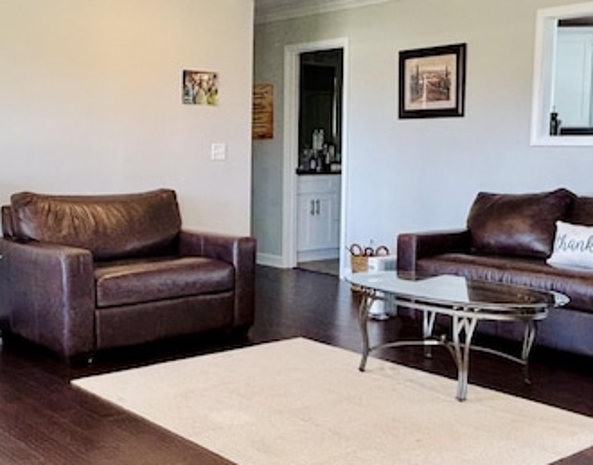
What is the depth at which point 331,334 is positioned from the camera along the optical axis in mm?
4854

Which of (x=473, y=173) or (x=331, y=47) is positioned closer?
(x=473, y=173)

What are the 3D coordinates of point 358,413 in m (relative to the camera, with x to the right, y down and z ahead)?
(0.26, 0.76, 3.35)

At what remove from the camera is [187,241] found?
16.5 ft

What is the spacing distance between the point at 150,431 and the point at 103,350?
4.20 ft

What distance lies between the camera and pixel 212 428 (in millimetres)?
3168

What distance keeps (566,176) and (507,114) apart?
2.14ft

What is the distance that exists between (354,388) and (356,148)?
11.2 ft

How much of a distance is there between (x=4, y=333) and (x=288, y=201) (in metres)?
3.49

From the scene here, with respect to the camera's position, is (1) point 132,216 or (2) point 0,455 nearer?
(2) point 0,455

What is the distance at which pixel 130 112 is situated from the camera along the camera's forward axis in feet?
17.7

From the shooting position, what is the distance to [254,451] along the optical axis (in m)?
2.93

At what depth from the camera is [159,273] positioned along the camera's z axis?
435 cm

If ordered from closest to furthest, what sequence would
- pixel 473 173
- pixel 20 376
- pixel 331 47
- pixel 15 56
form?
1. pixel 20 376
2. pixel 15 56
3. pixel 473 173
4. pixel 331 47

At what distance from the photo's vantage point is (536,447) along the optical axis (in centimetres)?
300

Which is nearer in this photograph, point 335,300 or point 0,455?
point 0,455

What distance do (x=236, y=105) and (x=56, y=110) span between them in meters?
1.46

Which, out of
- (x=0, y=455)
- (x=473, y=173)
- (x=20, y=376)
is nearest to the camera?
(x=0, y=455)

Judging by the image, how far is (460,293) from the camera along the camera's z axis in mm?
3776

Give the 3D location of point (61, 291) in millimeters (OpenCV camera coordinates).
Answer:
(-1188, 300, 3995)

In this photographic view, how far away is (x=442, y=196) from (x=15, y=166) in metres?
3.14

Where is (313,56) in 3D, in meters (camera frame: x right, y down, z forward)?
(0.17, -1.77, 7.94)

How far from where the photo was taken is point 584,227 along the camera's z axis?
472cm
